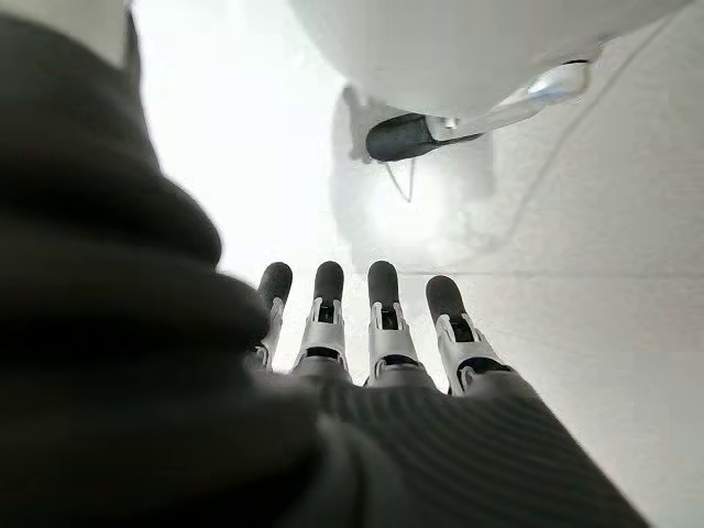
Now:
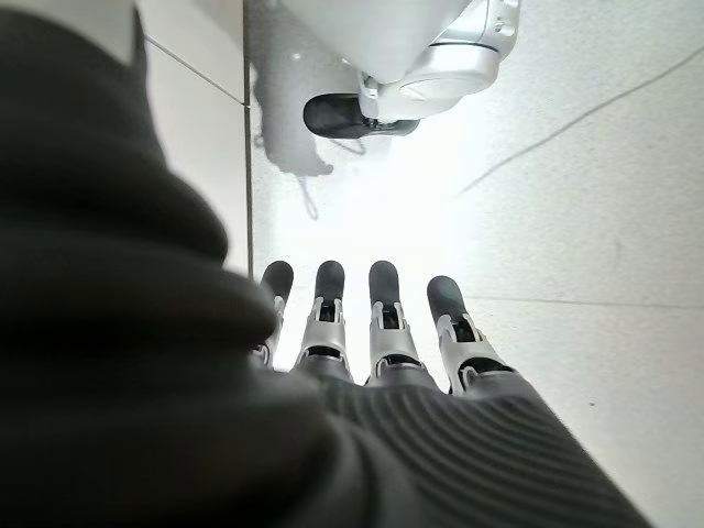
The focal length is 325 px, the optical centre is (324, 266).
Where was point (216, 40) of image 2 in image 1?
out of view
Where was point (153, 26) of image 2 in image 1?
out of view
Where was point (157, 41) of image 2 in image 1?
out of view
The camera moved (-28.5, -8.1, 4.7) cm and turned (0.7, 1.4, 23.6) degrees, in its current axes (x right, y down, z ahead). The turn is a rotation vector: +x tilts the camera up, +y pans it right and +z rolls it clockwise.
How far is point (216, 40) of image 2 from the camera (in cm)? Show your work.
Same point in image 1: out of view, so can't triangulate
Depth ≈ 34.9 cm
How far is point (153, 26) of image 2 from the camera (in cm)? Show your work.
Same point in image 1: out of view, so can't triangulate
Depth ≈ 24.9 cm
